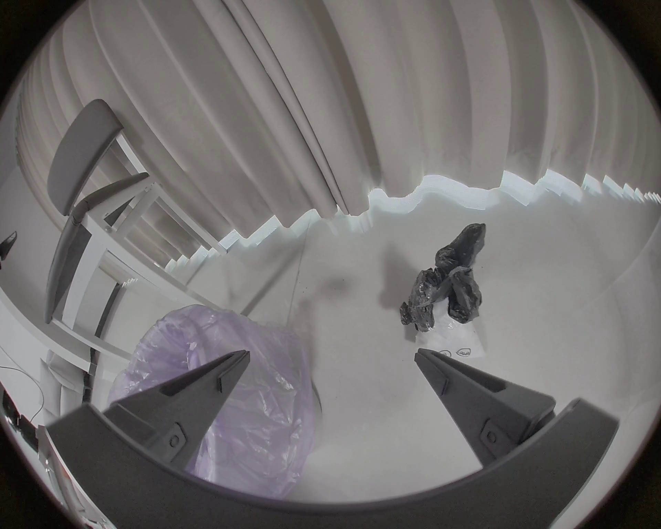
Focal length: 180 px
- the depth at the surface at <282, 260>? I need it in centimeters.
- 52.1 cm, roughly.
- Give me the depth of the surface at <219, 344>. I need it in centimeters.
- Estimated at 12.1 cm.
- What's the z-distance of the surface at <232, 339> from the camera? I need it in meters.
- Estimated at 0.130 m.
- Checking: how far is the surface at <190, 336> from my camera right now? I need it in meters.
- 0.128 m, roughly.
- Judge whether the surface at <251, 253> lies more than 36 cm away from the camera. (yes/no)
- yes
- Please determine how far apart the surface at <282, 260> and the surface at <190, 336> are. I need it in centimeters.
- About 40.0 cm.
